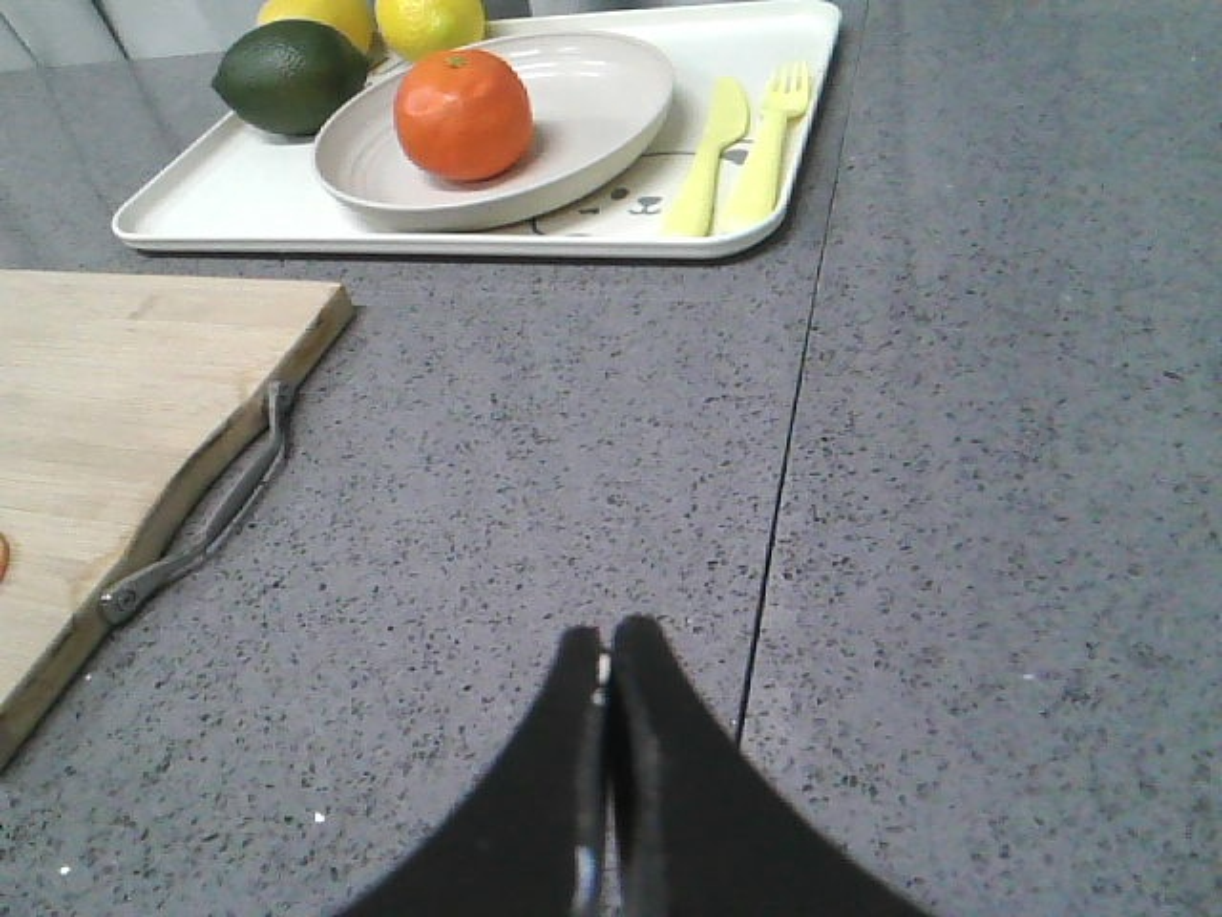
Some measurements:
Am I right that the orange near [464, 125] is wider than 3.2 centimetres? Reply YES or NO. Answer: YES
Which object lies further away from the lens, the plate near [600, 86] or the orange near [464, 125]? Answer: the plate
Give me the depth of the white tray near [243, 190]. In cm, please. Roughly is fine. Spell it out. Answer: fifty-six centimetres
